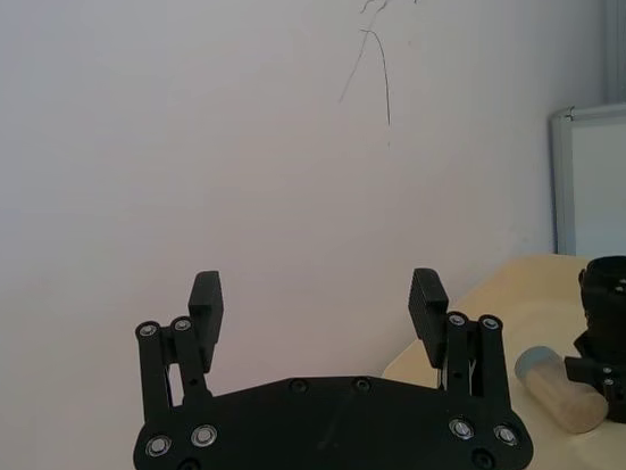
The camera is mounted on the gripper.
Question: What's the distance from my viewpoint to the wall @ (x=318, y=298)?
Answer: 47.2 cm

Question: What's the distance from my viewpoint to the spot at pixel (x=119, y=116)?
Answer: 31.5 cm

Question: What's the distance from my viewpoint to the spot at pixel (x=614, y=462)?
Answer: 40.2 cm

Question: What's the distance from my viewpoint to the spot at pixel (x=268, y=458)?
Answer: 11.2 cm

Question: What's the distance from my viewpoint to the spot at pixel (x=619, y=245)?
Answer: 81.2 cm

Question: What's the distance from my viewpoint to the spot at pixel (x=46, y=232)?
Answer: 29.1 cm

